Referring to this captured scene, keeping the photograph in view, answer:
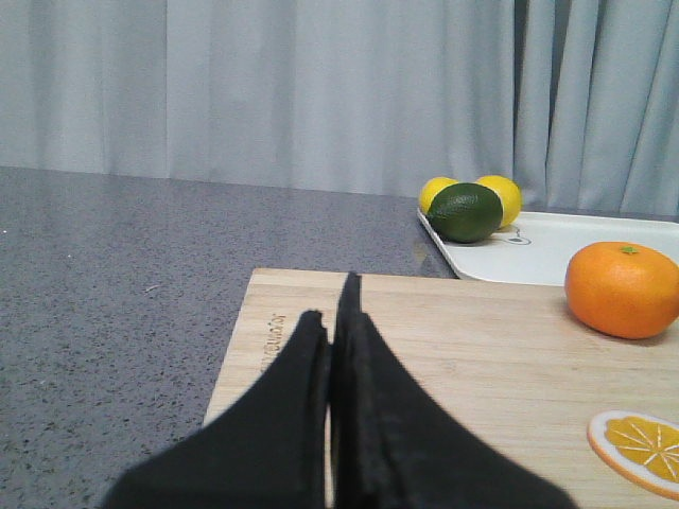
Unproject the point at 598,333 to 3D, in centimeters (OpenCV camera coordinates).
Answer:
(17.9, 7.1, 36.3)

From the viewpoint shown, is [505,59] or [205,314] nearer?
[205,314]

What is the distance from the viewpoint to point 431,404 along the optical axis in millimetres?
81

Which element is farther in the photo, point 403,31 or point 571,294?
point 403,31

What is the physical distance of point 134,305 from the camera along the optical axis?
37.9 cm

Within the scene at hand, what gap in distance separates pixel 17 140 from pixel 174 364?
609 millimetres

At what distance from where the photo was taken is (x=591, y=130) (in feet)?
2.586

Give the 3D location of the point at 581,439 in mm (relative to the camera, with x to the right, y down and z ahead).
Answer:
(115, 99, 250)

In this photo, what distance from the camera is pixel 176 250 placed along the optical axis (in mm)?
497

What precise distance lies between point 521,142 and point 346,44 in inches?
11.68

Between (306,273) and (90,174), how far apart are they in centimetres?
50.9

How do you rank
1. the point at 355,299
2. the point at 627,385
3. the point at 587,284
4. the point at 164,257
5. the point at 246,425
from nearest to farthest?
1. the point at 246,425
2. the point at 355,299
3. the point at 627,385
4. the point at 587,284
5. the point at 164,257

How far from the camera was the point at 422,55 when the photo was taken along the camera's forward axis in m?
0.736

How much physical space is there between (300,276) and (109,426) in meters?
0.188

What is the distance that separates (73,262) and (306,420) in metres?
0.436

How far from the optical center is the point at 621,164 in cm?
80.5

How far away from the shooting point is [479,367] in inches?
11.96

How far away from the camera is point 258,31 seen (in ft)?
2.348

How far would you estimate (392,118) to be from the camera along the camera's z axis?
0.764m

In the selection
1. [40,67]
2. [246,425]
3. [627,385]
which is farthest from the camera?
[40,67]

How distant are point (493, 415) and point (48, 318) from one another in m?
0.289

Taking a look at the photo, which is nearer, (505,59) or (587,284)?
(587,284)

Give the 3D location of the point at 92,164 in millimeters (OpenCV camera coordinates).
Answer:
(-363, -97, 768)
